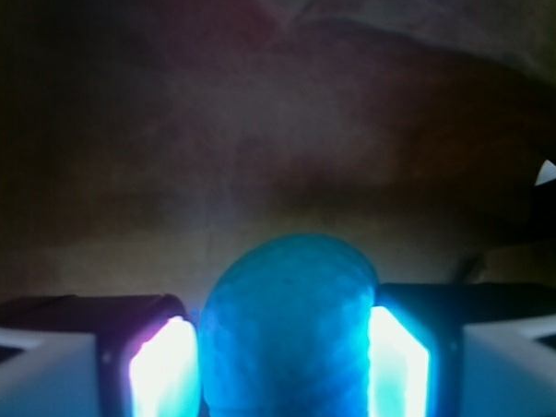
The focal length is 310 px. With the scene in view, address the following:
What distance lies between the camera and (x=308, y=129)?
110mm

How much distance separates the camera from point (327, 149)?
4.32 inches

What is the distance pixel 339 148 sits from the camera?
110 mm

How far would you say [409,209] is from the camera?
0.358 ft
